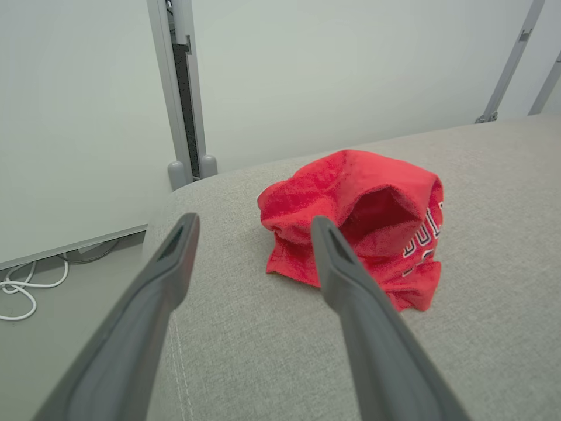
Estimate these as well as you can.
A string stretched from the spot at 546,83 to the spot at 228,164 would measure ninety-nine centimetres.
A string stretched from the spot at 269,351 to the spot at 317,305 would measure five centimetres.
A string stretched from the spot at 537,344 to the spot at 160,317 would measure twenty-eight centimetres.
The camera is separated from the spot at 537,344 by twenty-two centimetres.
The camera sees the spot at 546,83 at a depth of eighty-seven centimetres.
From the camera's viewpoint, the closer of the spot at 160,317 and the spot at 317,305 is the spot at 160,317.
